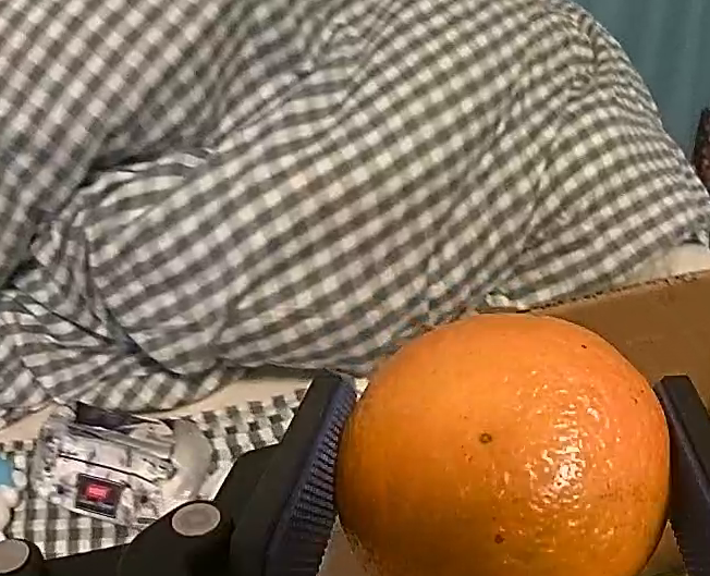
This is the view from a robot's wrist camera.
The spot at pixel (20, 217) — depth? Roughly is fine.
43 cm.
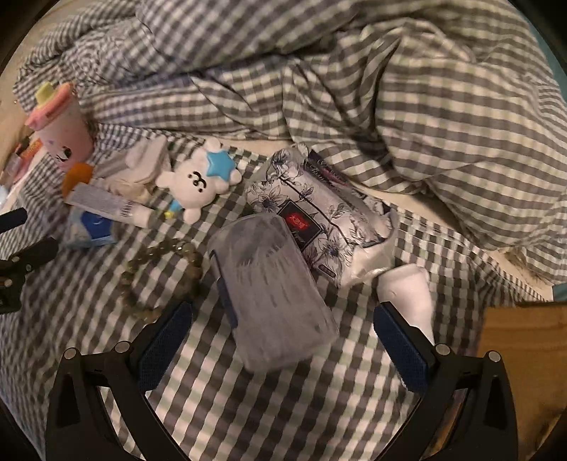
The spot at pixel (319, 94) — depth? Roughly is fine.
19 cm.
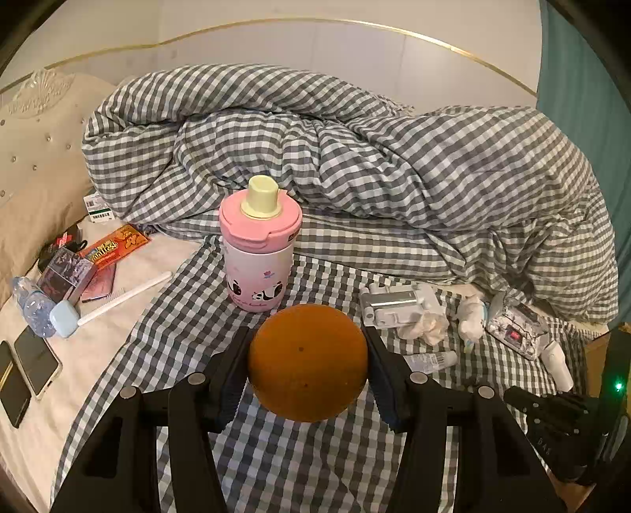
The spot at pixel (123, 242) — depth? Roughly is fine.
36 cm.
